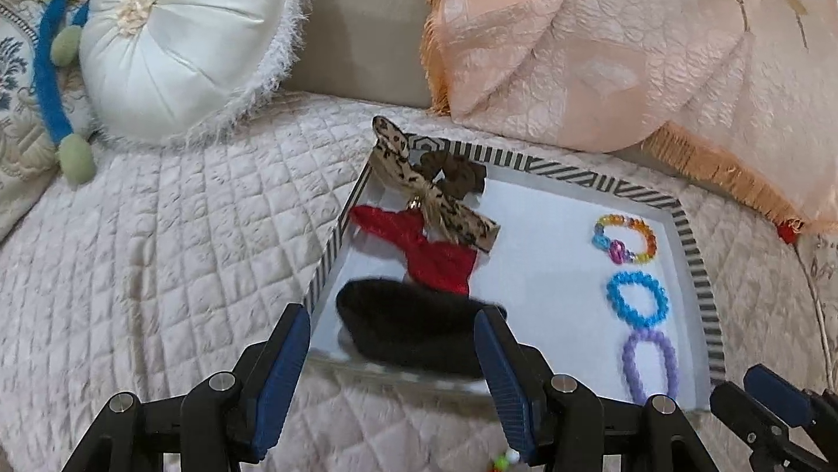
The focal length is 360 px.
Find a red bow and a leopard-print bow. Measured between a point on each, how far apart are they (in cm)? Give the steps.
Red bow: at (442, 266), depth ≈ 25.6 cm
Leopard-print bow: at (445, 213), depth ≈ 28.8 cm
Difference across the image ≈ 4.0 cm
Depth difference = 28.8 - 25.6 = 3.2 cm
Distance = sqrt(difference across the image^2 + depth difference^2) = sqrt(4.0^2 + 3.2^2) = 5.1 cm
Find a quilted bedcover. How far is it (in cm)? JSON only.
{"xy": [139, 279], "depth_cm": 26.7}
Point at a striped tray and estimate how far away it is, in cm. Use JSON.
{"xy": [542, 269], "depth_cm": 28.2}
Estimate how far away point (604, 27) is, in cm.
30.5
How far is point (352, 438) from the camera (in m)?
0.198
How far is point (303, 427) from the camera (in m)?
0.200
